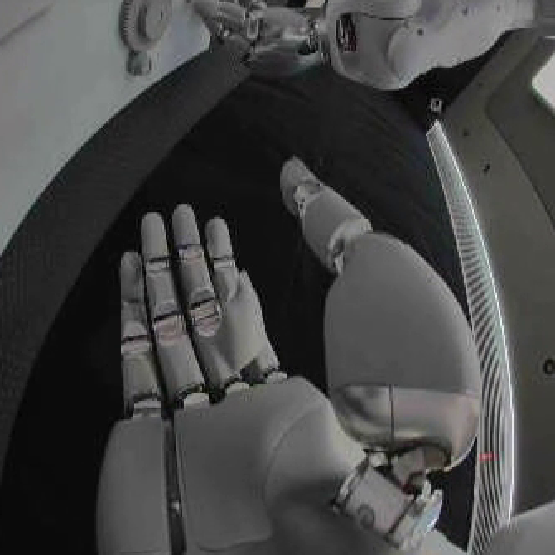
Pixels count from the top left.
Operator: Who is nearer to the camera, the spot at [143, 176] or the spot at [454, 108]?
Robot: the spot at [143, 176]
Operator: Length of the straight line joining the spot at [88, 242] and the spot at [148, 32]? No need to be exact. Write numbers in words.
Robot: twenty-one centimetres
Operator: Taking the spot at [95, 166] as the closer one, how much farther is the spot at [88, 242]? No need to be exact. Write numbers in words.
Robot: four centimetres
Operator: depth from camera for the spot at [143, 33]
No need to be exact. Write numbers in words.
Robot: thirteen centimetres
Operator: which is nearer, the spot at [148, 32] or the spot at [179, 63]
Robot: the spot at [148, 32]
Operator: how far is the spot at [95, 166] from the spot at [143, 176] in real life
No need to be exact. Write numbers in words.
Robot: eleven centimetres
